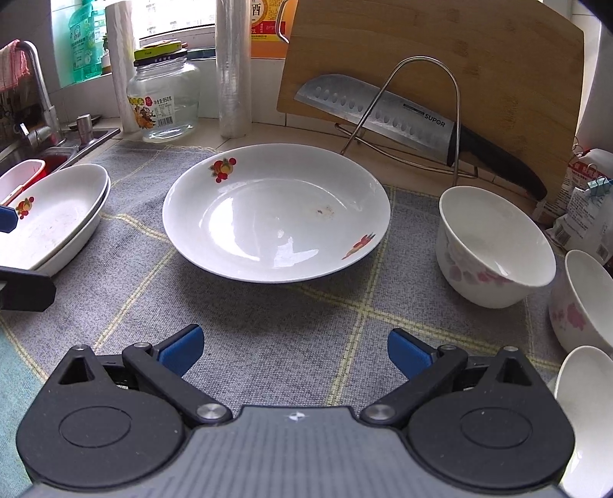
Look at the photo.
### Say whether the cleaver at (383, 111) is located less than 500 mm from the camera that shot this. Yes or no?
Yes.

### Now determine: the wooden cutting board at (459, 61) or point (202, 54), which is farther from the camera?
Point (202, 54).

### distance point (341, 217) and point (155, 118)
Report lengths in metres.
0.305 m.

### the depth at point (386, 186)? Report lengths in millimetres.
289 mm.

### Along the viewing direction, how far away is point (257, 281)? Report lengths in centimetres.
15.8 cm.

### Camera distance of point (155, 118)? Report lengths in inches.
13.1 in.

